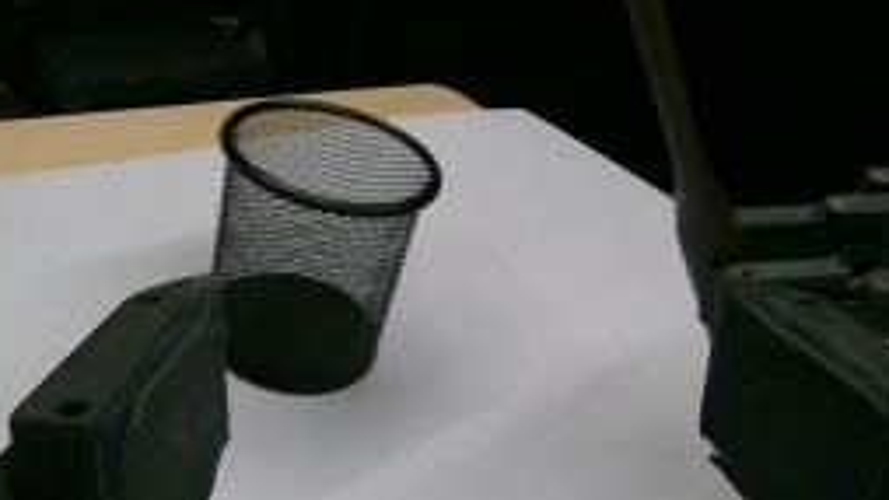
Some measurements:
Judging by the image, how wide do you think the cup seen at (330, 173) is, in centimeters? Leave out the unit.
7.4

